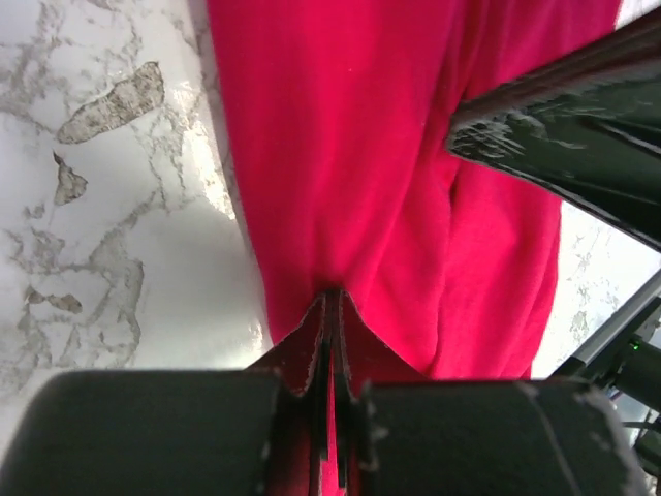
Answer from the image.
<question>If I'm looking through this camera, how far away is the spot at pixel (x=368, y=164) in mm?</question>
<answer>129</answer>
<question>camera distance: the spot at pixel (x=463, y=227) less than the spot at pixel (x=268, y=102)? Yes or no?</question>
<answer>no</answer>
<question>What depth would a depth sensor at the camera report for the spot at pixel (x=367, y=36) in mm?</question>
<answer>114</answer>
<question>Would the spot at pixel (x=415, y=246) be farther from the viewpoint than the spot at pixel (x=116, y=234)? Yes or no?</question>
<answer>yes</answer>
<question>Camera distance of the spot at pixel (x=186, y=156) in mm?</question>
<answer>105</answer>
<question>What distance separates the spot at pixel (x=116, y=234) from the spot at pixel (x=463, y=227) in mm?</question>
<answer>129</answer>
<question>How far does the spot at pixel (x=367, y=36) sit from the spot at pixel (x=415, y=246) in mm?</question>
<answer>75</answer>
